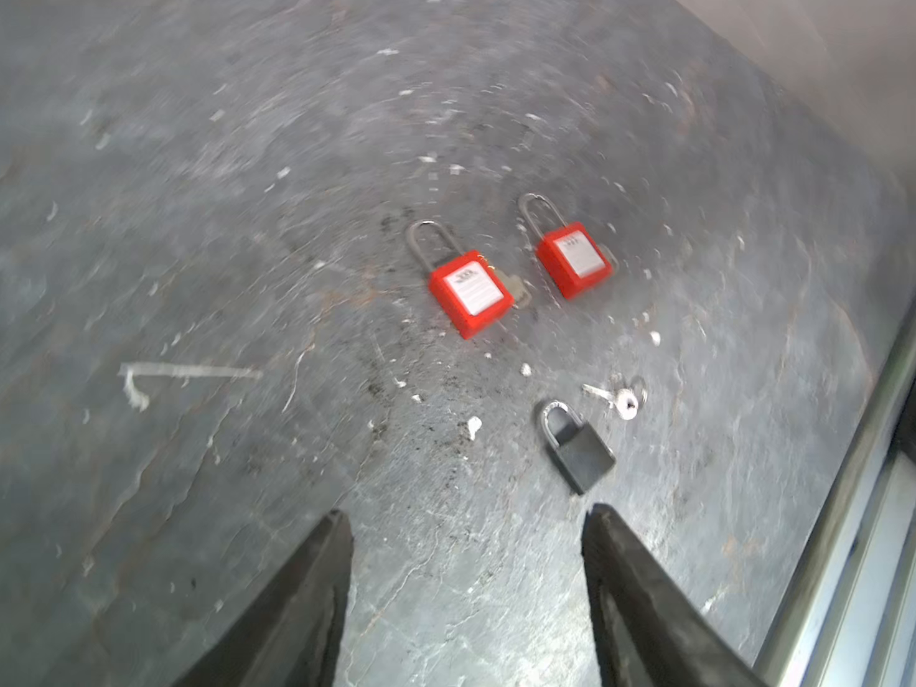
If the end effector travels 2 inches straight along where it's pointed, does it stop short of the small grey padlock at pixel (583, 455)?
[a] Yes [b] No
a
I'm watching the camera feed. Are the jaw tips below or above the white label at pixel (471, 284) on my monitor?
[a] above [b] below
b
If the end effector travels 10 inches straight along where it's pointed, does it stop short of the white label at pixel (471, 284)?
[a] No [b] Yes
a
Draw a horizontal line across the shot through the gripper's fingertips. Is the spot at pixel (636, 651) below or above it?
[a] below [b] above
a
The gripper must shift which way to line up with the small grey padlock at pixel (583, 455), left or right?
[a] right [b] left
a
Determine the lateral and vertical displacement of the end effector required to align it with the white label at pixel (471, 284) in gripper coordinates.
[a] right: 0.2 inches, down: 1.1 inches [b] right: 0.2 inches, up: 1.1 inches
a
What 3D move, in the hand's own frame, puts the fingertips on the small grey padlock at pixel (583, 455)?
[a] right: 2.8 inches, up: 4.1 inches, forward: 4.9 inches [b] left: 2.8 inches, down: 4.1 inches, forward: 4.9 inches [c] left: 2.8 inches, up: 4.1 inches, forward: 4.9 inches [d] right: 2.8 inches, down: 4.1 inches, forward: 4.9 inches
d
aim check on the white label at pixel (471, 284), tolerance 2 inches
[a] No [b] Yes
b
